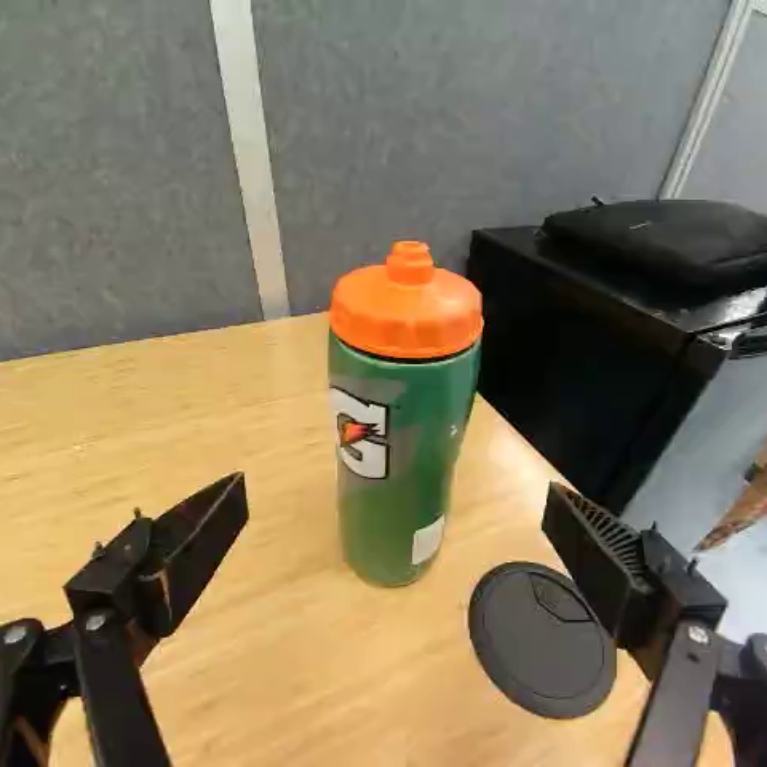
Operator: As the camera sees it, on which side, right or left, is the round black disc free to be touched without a sideways swipe also catching the green bottle at 406,323?
Robot: Right
Operator: Would a line sliding down from the top of the photo reach the green bottle at 406,323 before the round black disc?
Robot: Yes
Operator: Relative to the green bottle at 406,323, does the round black disc belong to the background or the foreground of the shot?
Robot: The background
Operator: Were the photo printed and hung upside down on a wall, which of the round black disc or the green bottle at 406,323 would be seen nearer the ceiling?
Robot: The round black disc
Operator: Is a leftward move in the image the correct choice for getting from the green bottle at 406,323 to the round black disc?
Robot: No
